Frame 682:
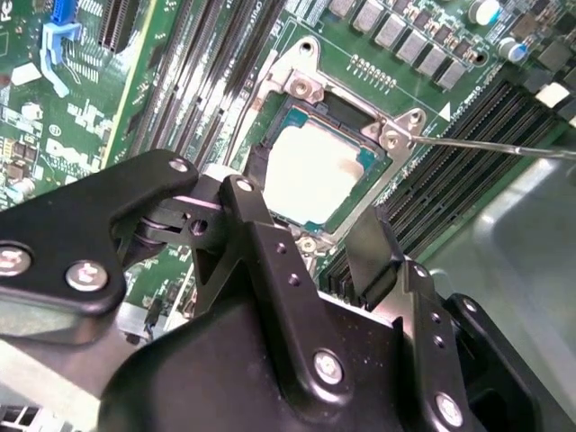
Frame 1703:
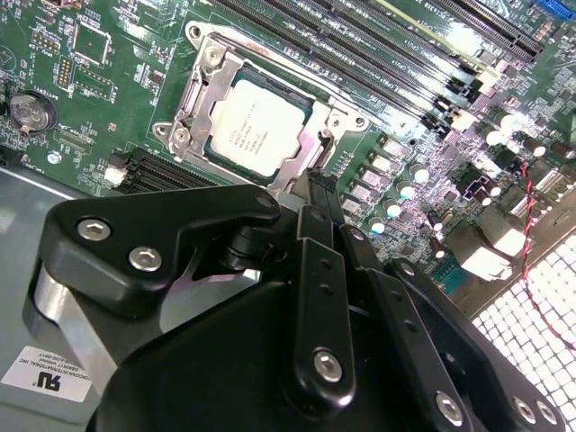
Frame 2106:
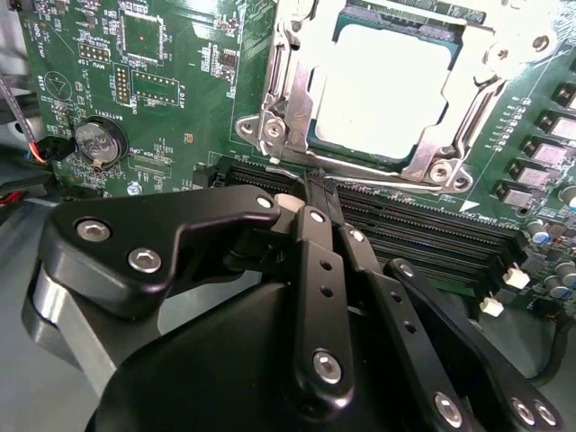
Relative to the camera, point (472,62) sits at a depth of 119 millimeters.
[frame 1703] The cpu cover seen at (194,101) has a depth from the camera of 183 millimeters.
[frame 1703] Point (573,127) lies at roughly 187 millimeters from the camera.
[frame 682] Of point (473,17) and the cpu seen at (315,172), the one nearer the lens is point (473,17).
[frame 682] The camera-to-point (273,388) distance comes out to 61 millimeters.
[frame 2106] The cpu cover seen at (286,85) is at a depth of 133 millimeters.
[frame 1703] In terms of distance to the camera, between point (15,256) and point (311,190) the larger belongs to point (15,256).
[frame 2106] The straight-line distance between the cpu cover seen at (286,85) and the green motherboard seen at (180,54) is 44 millimeters.
